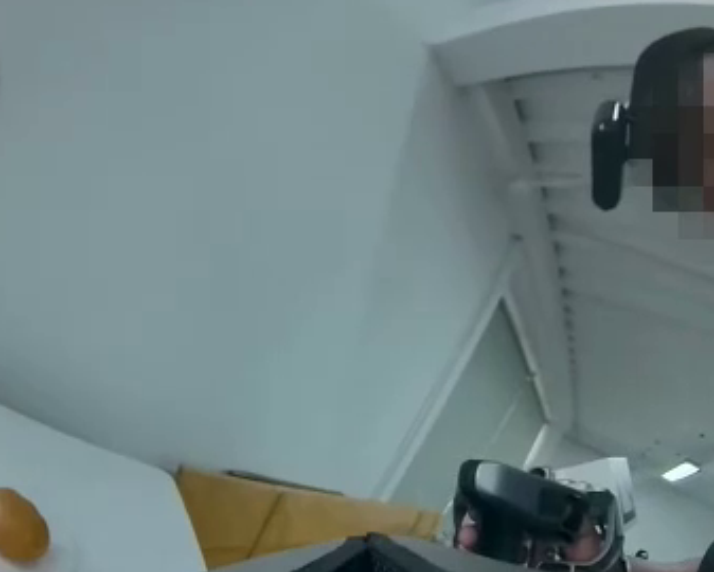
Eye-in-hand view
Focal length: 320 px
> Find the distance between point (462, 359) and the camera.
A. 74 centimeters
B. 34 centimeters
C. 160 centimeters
C. 160 centimeters
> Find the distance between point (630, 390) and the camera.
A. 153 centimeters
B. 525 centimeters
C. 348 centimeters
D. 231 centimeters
D. 231 centimeters
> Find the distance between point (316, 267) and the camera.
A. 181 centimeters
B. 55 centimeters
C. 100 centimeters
C. 100 centimeters
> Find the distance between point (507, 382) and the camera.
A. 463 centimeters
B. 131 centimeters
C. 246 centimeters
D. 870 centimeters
C. 246 centimeters
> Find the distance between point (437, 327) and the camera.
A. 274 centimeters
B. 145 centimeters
B. 145 centimeters
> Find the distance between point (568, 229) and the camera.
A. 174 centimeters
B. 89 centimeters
A. 174 centimeters
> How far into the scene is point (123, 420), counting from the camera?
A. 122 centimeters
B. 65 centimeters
B. 65 centimeters
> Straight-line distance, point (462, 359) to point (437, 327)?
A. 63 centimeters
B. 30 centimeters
B. 30 centimeters
